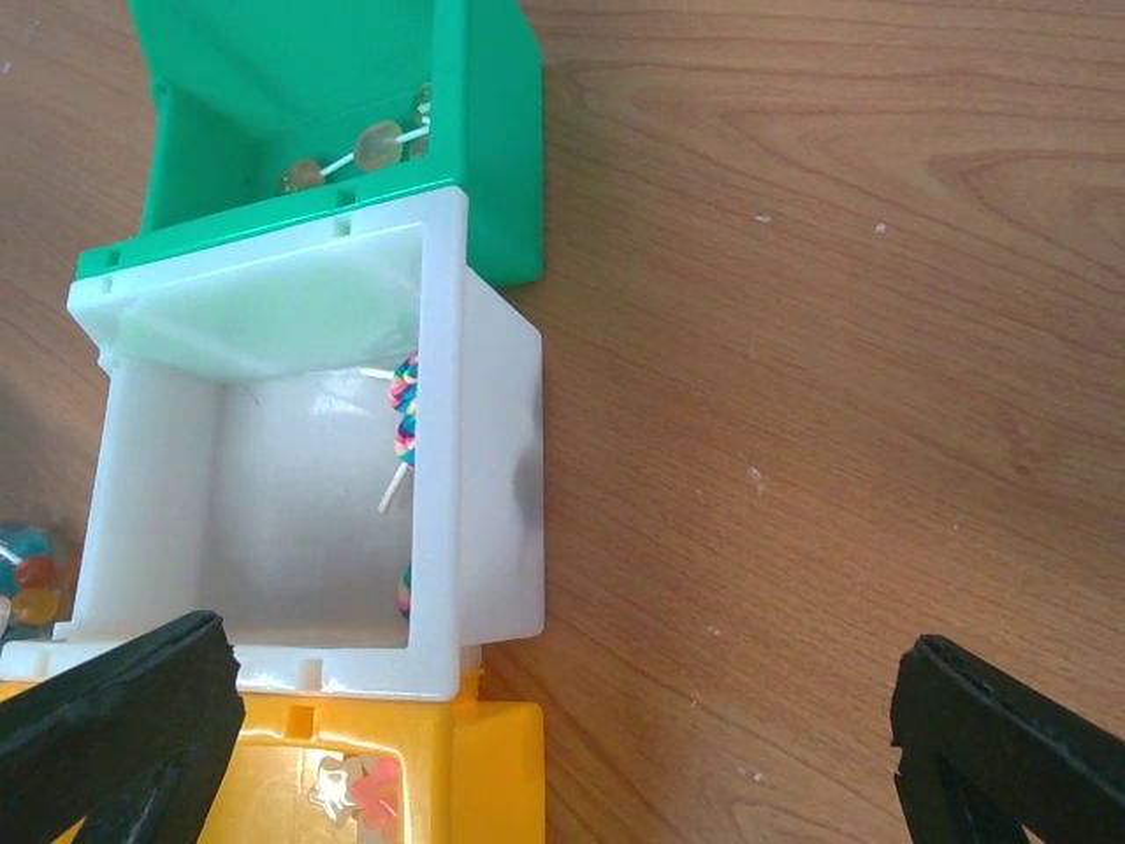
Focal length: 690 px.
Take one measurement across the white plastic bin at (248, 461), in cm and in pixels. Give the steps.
True size ≈ 11.8 cm
Edges: (269, 688), (290, 227)
Size in the image = √((290 - 269)² + (688 - 227)²) = 461 px
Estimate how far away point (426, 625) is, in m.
0.15
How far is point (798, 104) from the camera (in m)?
0.23
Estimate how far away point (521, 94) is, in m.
0.23
